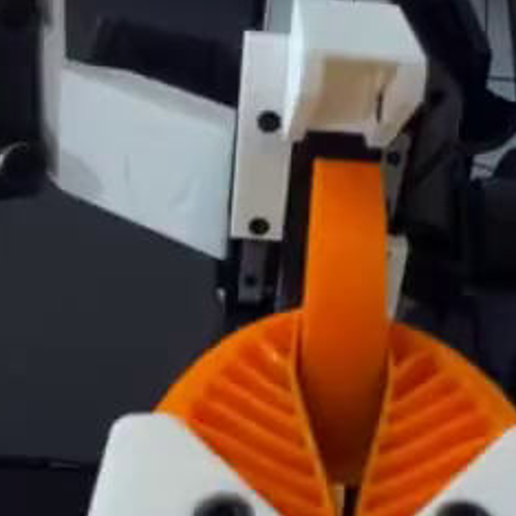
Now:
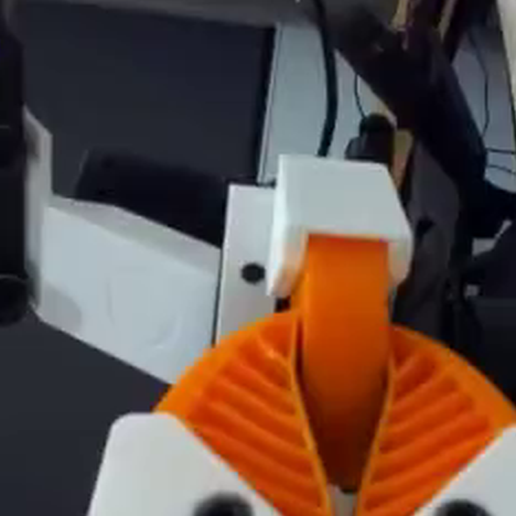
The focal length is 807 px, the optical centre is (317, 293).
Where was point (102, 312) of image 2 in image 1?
[120, 178]
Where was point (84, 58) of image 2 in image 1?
out of view
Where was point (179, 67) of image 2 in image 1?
out of view
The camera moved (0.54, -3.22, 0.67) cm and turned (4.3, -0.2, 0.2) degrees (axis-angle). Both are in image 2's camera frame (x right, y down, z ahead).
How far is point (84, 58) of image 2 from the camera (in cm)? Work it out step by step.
Match in image 1: out of view, so can't triangulate
Depth by eye ≈ 312.9 cm
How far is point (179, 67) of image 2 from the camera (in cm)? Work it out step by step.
Match in image 1: out of view, so can't triangulate
Depth by eye ≈ 312.9 cm
